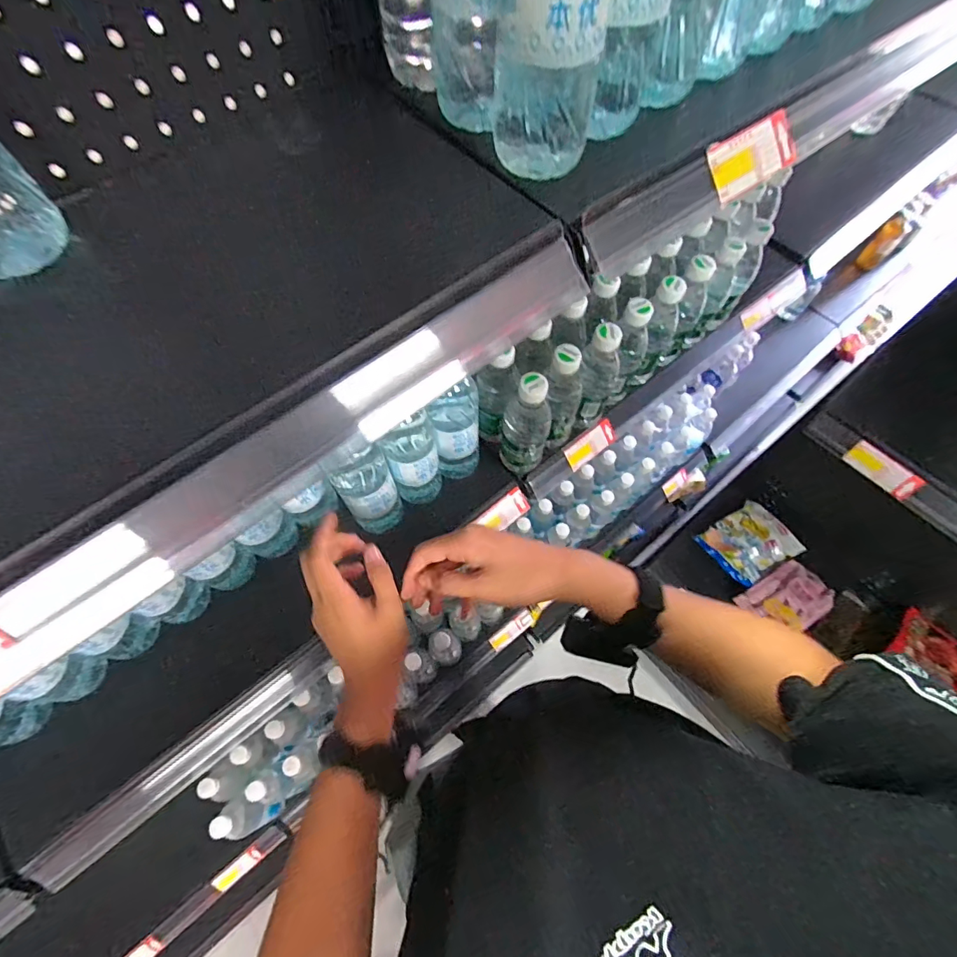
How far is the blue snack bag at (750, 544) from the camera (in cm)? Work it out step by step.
Opposite edges: (719, 566), (782, 523)
Physical size ≈ 19.5 cm
Size in the image = √((782 - 719)² + (566 - 523)²) = 76 px
Focal length ≈ 460 px
Distance from the camera = focal length · physical size / size in the image = 460 · 19.5 / 76 = 118.0 cm
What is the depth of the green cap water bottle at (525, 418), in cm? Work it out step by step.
Opposite edges: (539, 373), (514, 474)
Physical size ≈ 13.3 cm
Size in the image = √((539 - 514)² + (474 - 373)²) = 104 px
Distance from the camera = focal length · physical size / size in the image = 460 · 13.3 / 104 = 58.8 cm
